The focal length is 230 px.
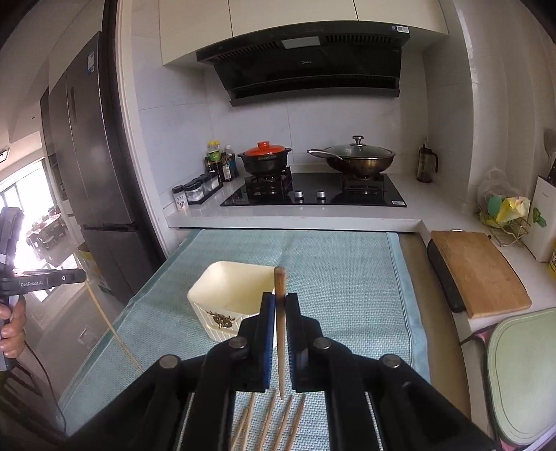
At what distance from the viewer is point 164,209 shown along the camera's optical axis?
3.065ft

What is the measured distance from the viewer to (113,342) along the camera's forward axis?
16.29 inches

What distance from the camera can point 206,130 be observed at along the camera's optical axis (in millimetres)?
1231

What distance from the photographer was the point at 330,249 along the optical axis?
675 mm

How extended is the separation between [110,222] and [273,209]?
949mm

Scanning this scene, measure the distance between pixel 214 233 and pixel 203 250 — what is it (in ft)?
0.354

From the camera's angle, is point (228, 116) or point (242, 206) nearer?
point (242, 206)

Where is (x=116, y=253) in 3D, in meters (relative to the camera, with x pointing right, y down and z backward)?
(-1.017, 0.157, -1.138)

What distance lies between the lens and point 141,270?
3.656 ft

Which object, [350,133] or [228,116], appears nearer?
[350,133]

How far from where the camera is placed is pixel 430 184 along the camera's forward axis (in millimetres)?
937

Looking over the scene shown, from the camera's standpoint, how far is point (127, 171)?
79.0 centimetres

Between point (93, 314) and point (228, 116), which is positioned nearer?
point (228, 116)

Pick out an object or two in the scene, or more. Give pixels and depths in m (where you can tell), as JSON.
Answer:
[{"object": "gas hob", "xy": [314, 194], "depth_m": 0.926}, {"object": "red-lidded pot", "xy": [266, 155], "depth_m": 0.949}, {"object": "holder", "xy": [232, 297], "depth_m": 0.485}, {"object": "fridge", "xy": [88, 190], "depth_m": 0.960}, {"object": "green board", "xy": [530, 373]}, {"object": "lidded wok", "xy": [359, 157], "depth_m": 0.793}]

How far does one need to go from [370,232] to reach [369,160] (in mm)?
291

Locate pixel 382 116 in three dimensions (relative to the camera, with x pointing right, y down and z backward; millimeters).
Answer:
(557, -593, -1015)

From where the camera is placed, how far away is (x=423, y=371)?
0.937ft

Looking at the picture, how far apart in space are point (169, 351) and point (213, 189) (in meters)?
0.888
